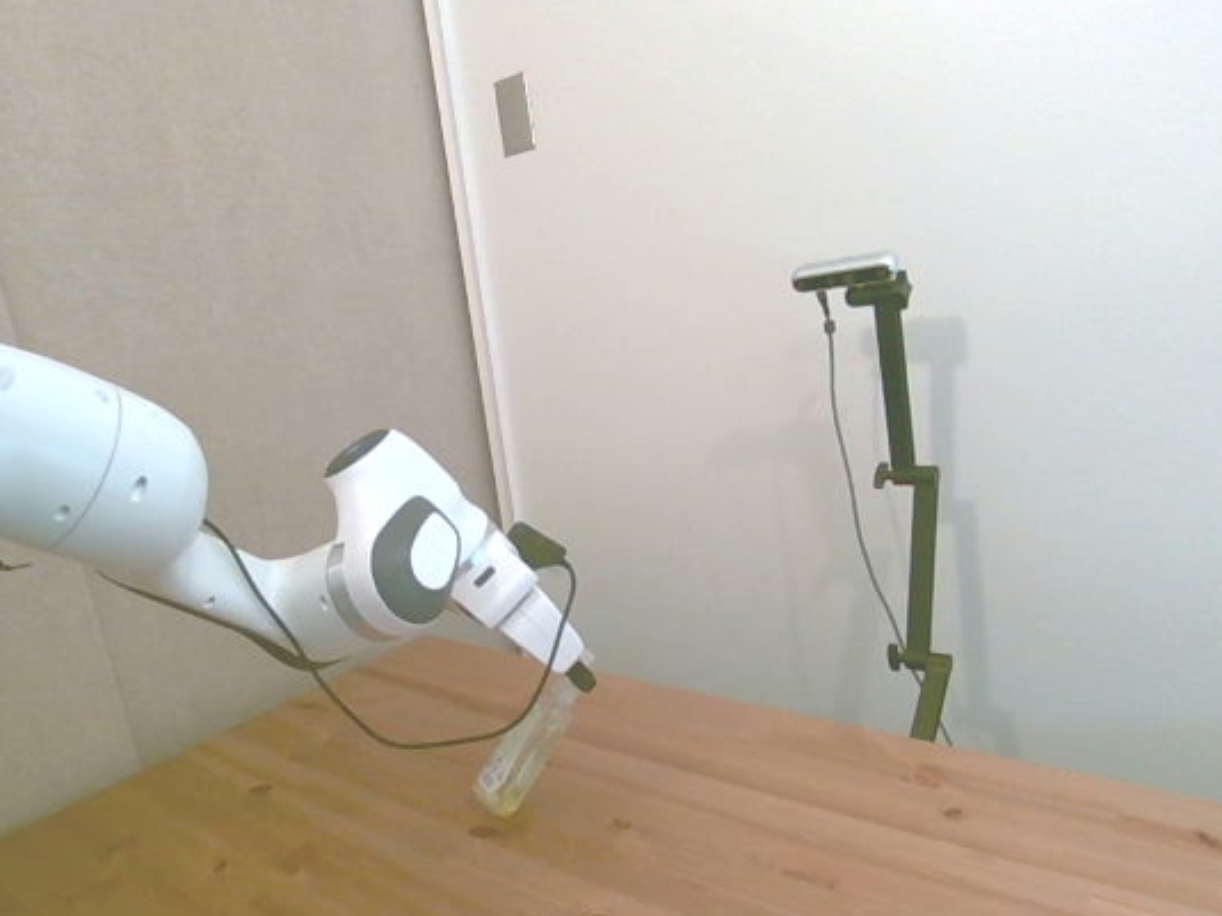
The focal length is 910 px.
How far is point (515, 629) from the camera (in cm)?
78.0
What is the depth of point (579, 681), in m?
0.917
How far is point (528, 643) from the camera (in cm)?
78.3
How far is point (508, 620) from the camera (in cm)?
78.4
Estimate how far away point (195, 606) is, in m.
0.680
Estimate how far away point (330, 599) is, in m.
0.713
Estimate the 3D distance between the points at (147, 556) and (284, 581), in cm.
18.7
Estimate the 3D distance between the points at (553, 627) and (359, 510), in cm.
19.4
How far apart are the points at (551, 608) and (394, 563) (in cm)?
15.7
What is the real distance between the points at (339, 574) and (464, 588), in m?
0.127
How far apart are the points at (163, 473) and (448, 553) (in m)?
0.248
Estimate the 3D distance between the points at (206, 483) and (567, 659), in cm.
35.0
